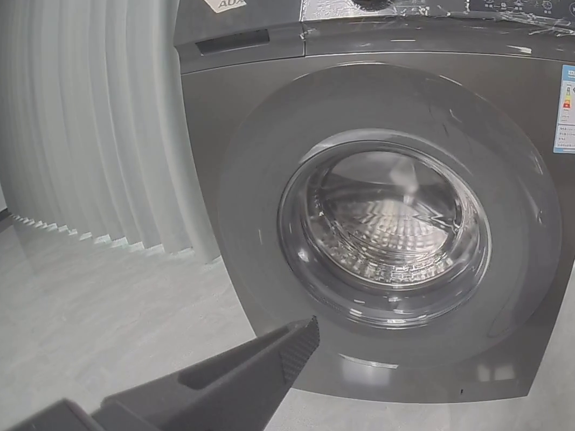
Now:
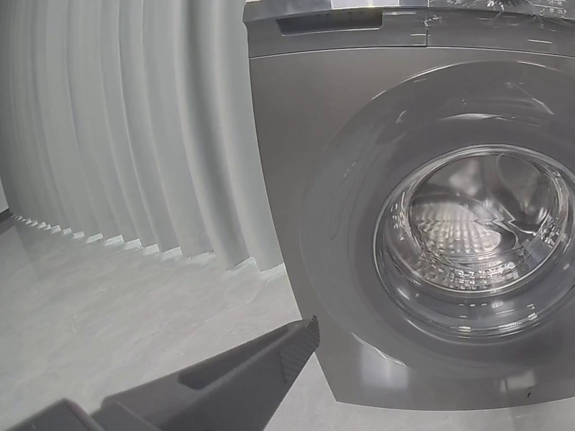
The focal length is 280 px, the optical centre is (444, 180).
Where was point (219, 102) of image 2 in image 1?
hidden
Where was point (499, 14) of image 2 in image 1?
[363, 19]
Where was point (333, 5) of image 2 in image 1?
[232, 28]
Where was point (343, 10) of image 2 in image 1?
[239, 31]
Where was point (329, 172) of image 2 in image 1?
[234, 169]
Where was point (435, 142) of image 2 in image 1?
[313, 141]
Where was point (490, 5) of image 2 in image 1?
[353, 12]
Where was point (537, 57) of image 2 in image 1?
[404, 56]
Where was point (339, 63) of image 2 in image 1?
[241, 76]
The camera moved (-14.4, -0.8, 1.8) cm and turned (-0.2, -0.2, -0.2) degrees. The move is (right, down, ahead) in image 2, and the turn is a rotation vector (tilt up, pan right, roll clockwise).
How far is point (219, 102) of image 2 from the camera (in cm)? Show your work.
Same point in image 1: hidden, so can't triangulate
Depth by eye ~ 75.7 cm
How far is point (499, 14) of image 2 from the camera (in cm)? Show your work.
Same point in image 1: (363, 19)
Lens distortion: too large to triangulate
Depth by eye ~ 26.0 cm
